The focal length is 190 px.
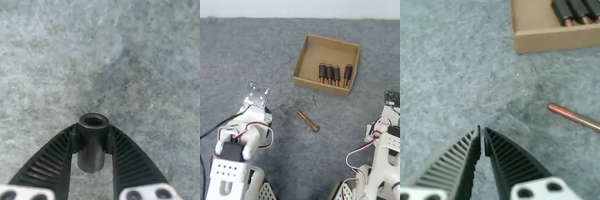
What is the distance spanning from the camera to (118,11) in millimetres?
121

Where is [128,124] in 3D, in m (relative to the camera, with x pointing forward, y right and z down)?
(0.134, 0.021, 0.017)

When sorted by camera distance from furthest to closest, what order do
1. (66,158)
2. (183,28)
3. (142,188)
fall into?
(183,28) > (66,158) > (142,188)

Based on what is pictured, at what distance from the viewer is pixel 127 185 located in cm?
8.0

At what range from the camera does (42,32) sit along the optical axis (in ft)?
0.410

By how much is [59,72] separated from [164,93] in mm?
74

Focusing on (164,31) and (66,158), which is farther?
(164,31)

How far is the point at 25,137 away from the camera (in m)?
0.136

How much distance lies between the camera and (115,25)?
123mm

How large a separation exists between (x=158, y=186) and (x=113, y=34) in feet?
0.305

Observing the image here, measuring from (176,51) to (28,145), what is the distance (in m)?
0.123

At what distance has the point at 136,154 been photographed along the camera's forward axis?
9.7cm

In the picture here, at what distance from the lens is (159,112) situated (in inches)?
5.21

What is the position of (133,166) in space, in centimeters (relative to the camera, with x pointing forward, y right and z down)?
(9.0, 1.6, 3.2)

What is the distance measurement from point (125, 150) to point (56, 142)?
0.039 metres

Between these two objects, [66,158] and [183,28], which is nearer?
[66,158]

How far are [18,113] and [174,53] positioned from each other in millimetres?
115

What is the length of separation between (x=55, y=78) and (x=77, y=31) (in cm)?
3.4

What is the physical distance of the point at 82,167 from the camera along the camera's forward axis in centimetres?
12.2

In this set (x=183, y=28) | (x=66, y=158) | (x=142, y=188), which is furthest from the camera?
(x=183, y=28)

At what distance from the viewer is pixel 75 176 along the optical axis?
0.140 meters

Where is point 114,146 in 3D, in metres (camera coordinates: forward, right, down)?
(0.105, 0.008, 0.026)
